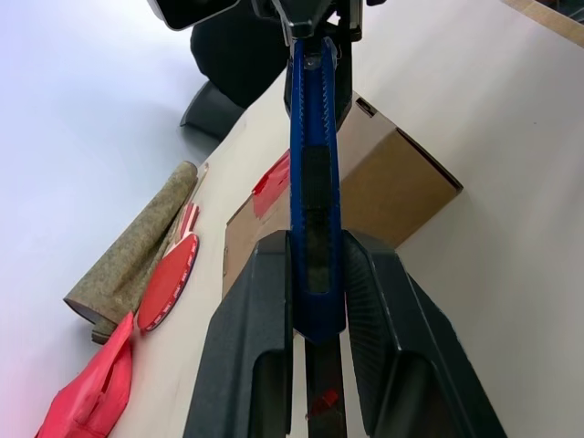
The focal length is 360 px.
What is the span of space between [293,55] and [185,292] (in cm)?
42.5

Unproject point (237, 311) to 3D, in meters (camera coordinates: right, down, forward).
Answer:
(-0.009, 0.017, 0.066)

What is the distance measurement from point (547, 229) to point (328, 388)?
12.7cm

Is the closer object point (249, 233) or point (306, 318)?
point (306, 318)

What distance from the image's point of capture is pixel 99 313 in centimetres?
58.3

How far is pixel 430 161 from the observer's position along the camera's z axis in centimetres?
18.6

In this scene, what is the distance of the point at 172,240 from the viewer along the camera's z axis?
67.5 centimetres

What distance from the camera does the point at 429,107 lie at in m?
0.28

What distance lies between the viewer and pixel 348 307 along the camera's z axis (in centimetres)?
8.5

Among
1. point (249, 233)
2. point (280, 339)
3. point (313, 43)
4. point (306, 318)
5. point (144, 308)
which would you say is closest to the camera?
point (280, 339)

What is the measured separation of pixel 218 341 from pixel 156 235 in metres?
0.67

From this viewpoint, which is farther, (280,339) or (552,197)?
(552,197)

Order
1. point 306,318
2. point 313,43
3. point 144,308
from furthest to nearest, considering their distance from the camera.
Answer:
point 144,308 > point 313,43 > point 306,318

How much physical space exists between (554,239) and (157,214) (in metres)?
0.67

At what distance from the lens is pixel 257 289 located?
0.07 meters

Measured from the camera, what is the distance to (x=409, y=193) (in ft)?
0.64

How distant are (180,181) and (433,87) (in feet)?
1.94

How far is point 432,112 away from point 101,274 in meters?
0.58

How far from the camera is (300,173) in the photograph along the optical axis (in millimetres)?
104

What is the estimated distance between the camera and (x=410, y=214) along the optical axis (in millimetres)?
200

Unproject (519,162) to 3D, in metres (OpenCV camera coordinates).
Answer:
(0.118, -0.029, 0.181)

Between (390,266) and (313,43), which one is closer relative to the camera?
(390,266)

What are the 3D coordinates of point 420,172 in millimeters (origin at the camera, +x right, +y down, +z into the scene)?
(69, -24, 188)
